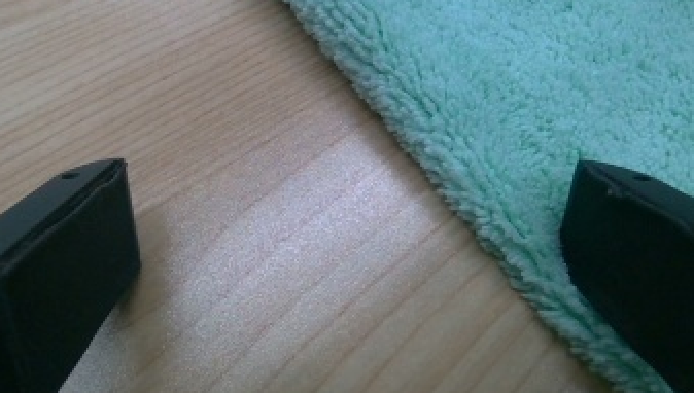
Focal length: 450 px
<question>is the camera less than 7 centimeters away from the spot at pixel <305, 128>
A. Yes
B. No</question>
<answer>B. No</answer>
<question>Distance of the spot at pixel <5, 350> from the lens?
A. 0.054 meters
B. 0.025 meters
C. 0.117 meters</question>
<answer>A. 0.054 meters</answer>
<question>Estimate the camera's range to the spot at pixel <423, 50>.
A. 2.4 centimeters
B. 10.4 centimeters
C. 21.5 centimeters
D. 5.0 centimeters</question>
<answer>B. 10.4 centimeters</answer>
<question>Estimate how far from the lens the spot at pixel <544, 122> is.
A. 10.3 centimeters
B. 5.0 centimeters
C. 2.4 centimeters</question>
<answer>A. 10.3 centimeters</answer>
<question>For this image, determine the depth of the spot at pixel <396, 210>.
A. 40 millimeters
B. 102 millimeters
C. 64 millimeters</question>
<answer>B. 102 millimeters</answer>
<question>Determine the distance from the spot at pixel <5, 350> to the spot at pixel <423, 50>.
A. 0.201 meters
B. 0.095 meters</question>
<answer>B. 0.095 meters</answer>
